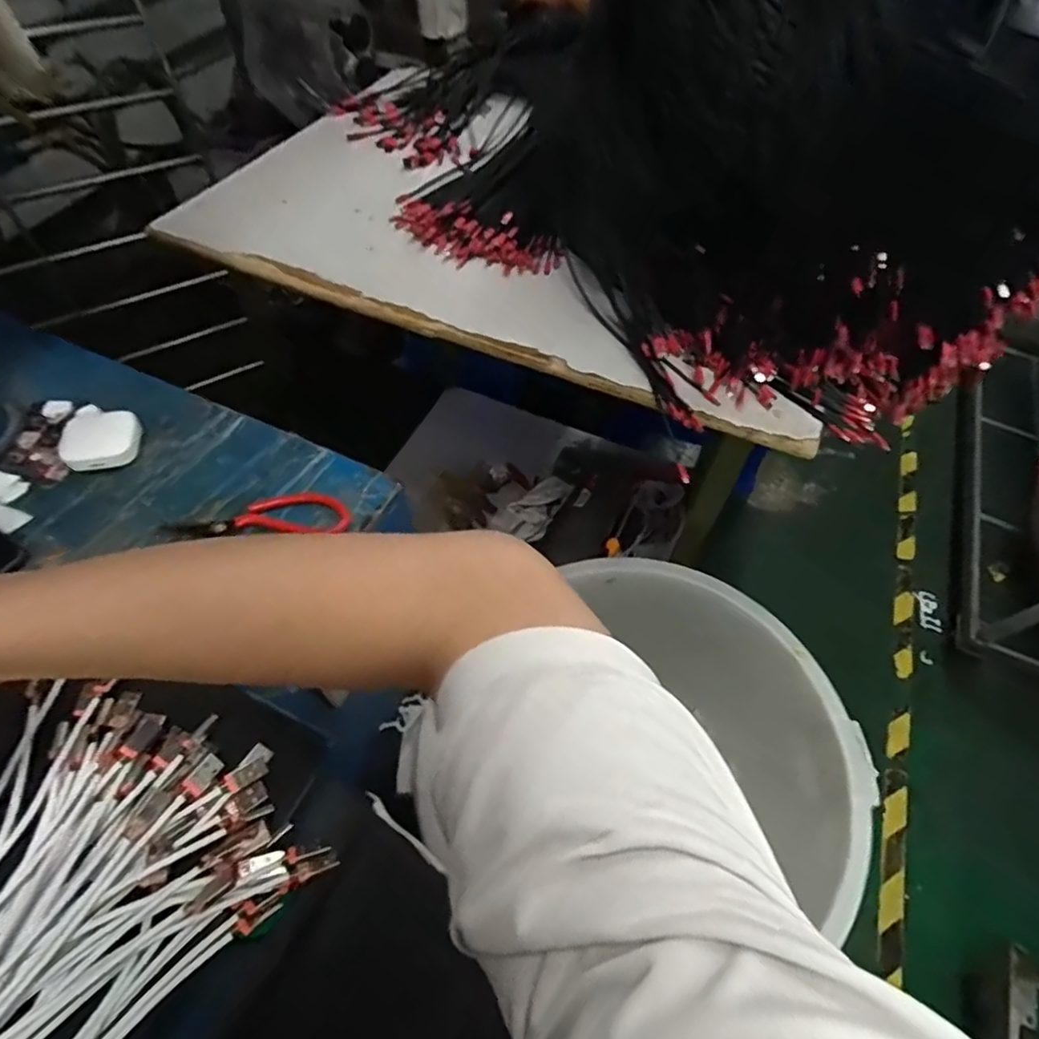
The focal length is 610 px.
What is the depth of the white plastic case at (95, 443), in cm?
48.9
